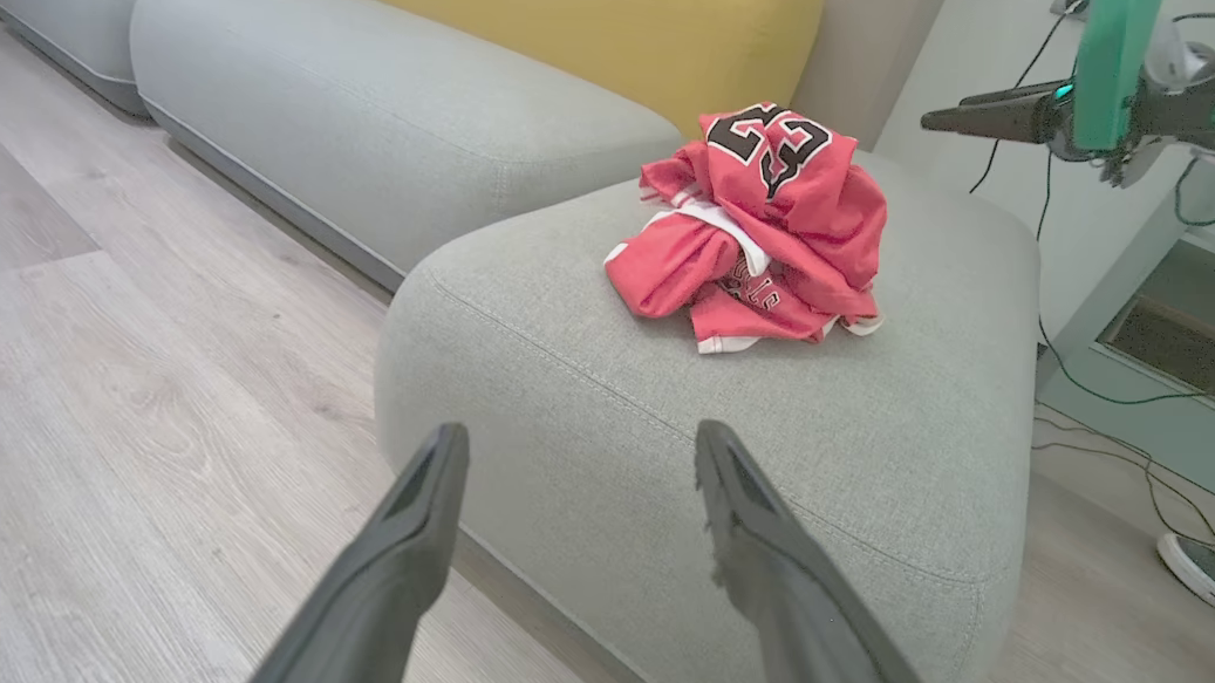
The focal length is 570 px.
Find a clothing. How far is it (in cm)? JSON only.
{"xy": [759, 229], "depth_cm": 43.1}
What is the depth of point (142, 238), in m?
1.01
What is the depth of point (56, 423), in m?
0.68
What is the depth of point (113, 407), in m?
0.71
